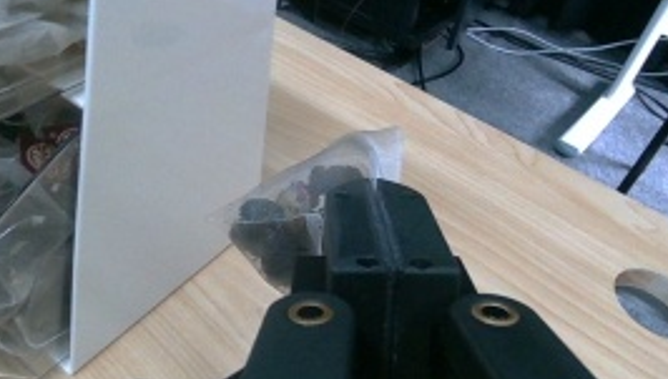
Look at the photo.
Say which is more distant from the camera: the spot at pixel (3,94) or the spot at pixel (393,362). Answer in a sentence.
Of the spot at pixel (3,94) and the spot at pixel (393,362), the one farther from the camera is the spot at pixel (3,94).
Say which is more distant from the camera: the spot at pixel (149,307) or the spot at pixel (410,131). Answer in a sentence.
Of the spot at pixel (149,307) and the spot at pixel (410,131), the one farther from the camera is the spot at pixel (410,131).
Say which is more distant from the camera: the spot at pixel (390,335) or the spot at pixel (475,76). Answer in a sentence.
Of the spot at pixel (390,335) and the spot at pixel (475,76), the one farther from the camera is the spot at pixel (475,76).
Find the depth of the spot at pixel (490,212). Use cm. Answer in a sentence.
Relative to the camera, the spot at pixel (490,212) sits at a depth of 35.5cm.
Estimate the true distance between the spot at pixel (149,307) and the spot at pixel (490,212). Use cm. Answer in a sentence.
Going straight from the spot at pixel (149,307) to the spot at pixel (490,212) covers 21.7cm.
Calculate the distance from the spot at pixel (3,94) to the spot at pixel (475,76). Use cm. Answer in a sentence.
The real-world distance between the spot at pixel (3,94) and the spot at pixel (475,76) is approximately 166.6cm.
